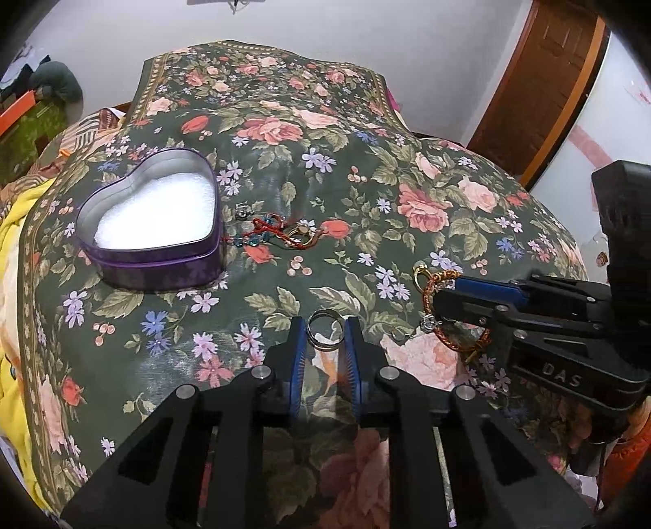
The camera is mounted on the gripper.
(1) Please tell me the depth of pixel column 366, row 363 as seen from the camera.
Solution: About 84 mm from the camera.
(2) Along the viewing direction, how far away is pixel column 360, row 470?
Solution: Estimated at 84 mm.
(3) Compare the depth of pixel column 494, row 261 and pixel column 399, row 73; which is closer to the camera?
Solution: Pixel column 494, row 261 is nearer the lens.
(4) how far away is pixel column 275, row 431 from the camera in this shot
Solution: About 89 mm.
